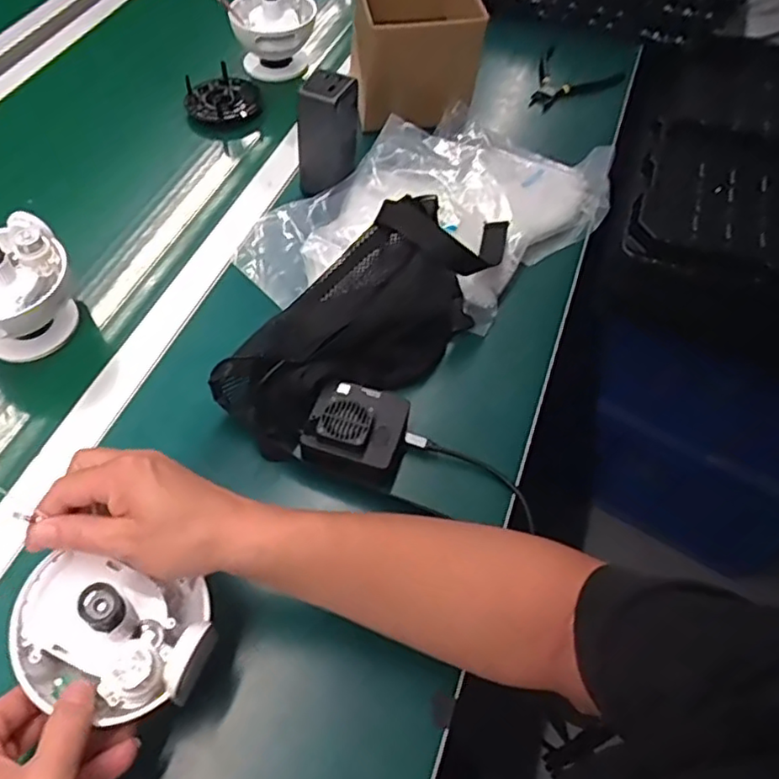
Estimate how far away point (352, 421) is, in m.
0.51
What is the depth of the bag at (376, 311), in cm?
57.1
